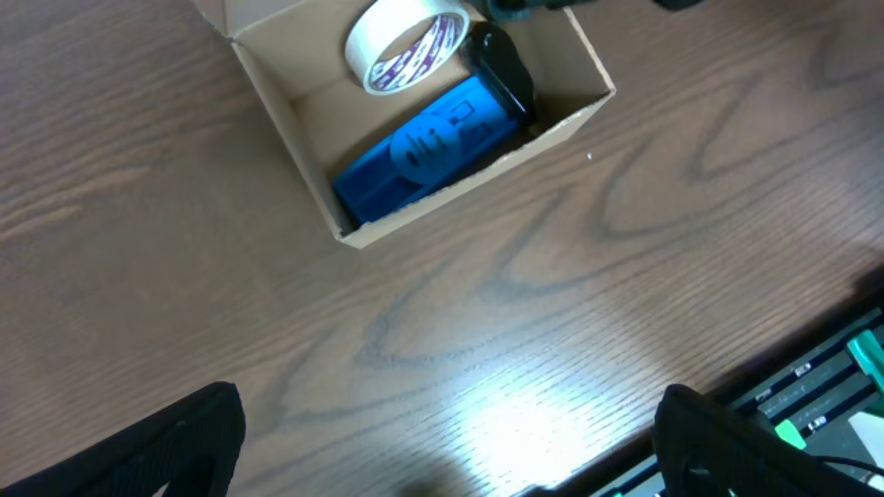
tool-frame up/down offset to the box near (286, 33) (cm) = 7.1 up
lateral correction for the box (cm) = 10.1 to the left
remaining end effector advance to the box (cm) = 24.6
